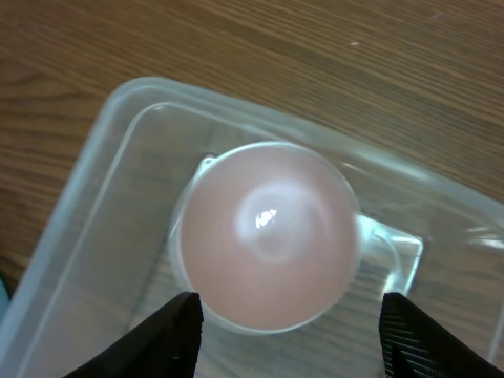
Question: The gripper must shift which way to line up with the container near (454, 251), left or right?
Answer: right

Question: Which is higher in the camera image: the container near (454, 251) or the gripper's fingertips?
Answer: the container near (454, 251)

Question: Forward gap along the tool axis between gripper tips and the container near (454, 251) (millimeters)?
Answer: 116 mm

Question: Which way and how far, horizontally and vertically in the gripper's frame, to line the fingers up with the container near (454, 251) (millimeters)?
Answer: right by 112 mm, down by 61 mm

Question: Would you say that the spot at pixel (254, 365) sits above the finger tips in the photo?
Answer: no

